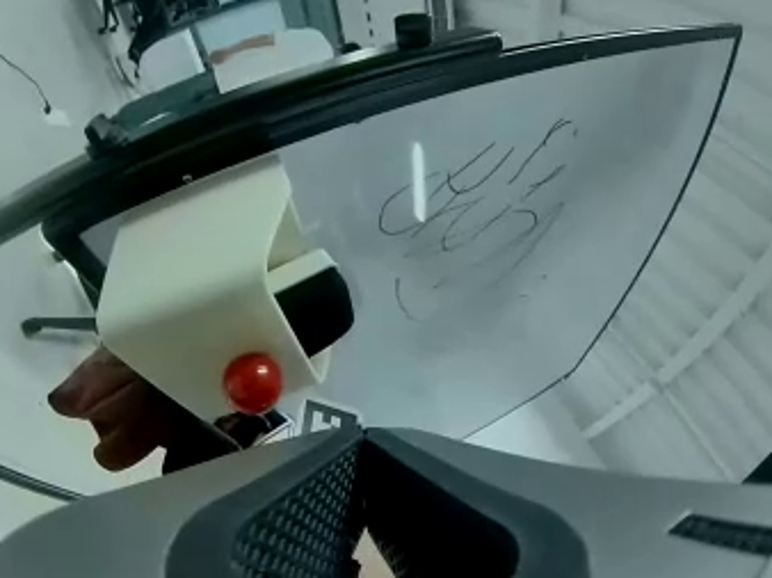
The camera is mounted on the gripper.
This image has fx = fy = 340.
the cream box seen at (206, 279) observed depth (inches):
6
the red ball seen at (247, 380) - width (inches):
1
